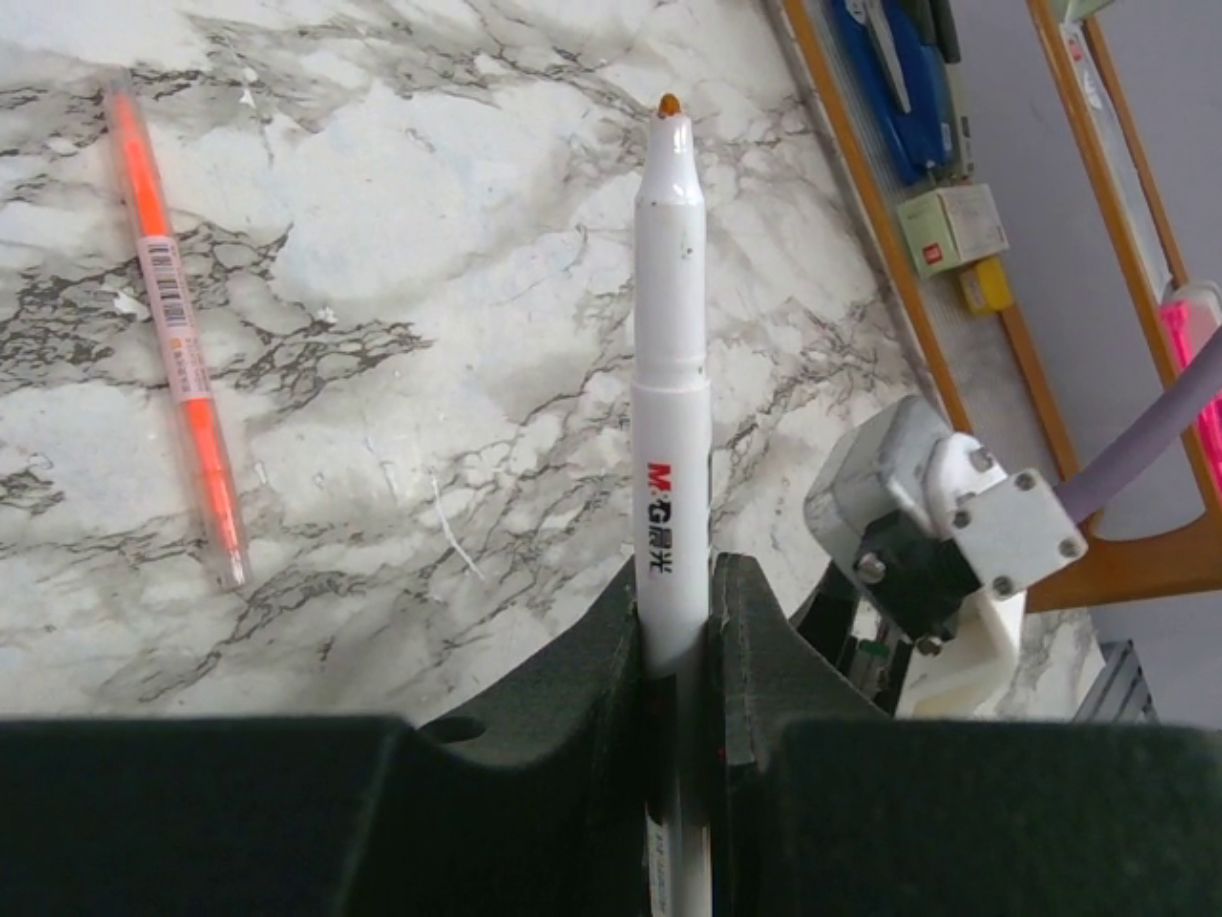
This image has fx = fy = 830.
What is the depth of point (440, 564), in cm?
28.5
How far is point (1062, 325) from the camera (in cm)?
70.6
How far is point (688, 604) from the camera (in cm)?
10.7
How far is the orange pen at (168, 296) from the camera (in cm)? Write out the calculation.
Actual span ≈ 15.3 cm
Edge pixels: (114, 73), (238, 585)
Span in the image = √((238 − 114)² + (585 − 73)²) = 527 px
Distance = focal length × actual span ÷ span in the image = 830 × 15.3 ÷ 527 = 24.1 cm
